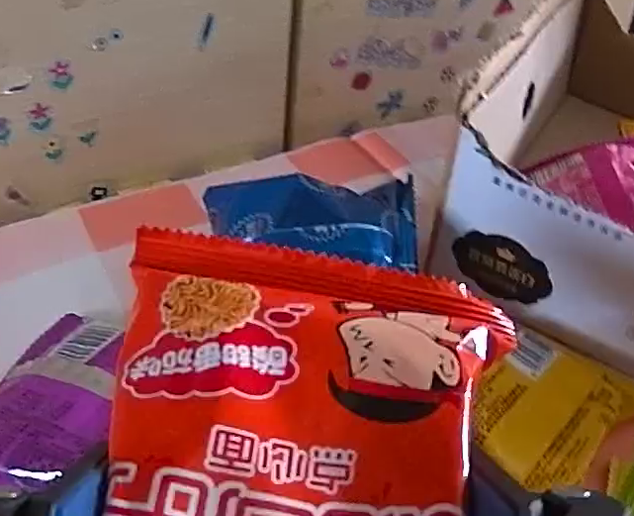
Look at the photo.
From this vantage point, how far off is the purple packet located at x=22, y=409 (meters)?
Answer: 0.208 meters.
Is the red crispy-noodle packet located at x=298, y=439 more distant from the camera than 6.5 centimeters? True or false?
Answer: True.
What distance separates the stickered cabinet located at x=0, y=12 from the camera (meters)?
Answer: 0.268 meters.
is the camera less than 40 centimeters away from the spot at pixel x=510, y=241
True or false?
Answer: True.
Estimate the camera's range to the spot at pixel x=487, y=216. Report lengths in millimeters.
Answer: 266 millimeters.
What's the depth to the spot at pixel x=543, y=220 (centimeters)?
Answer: 25.2 centimeters.
